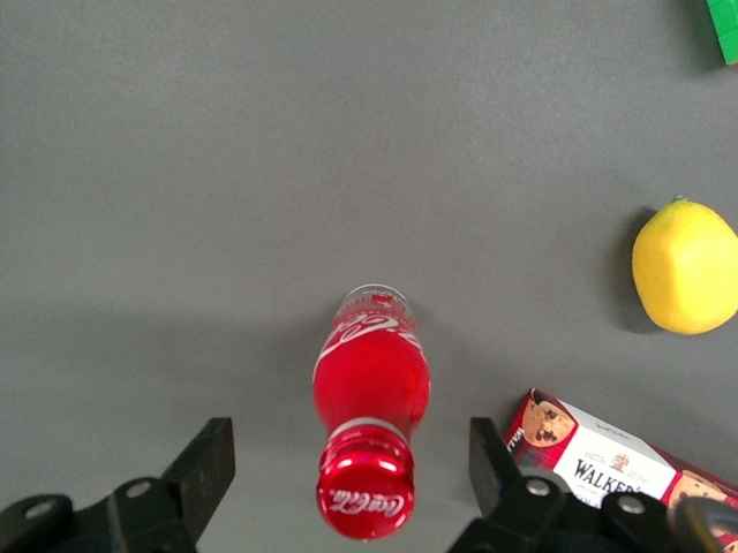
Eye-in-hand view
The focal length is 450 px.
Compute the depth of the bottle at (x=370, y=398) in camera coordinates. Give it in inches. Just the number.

6.2

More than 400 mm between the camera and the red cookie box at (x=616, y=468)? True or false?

False.

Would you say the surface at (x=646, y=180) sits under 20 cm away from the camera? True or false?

False.

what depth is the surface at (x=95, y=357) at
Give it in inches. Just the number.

11.8

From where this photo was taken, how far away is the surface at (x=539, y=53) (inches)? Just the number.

10.9

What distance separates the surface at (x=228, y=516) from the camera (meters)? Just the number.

0.323

